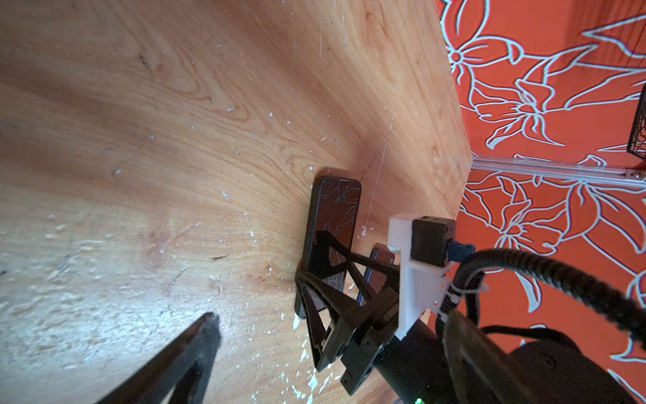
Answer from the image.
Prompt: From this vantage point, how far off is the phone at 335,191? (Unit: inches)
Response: Close to 9.8 inches.

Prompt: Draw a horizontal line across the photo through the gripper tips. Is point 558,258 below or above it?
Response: Point 558,258 appears above the gripper tips in the photo.

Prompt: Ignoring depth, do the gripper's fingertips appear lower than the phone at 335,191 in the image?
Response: Yes.

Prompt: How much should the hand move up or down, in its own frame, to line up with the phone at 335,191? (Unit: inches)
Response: You'd move 0.8 inches down.

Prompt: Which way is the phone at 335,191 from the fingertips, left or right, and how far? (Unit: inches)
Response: That's 0.4 inches to the right.

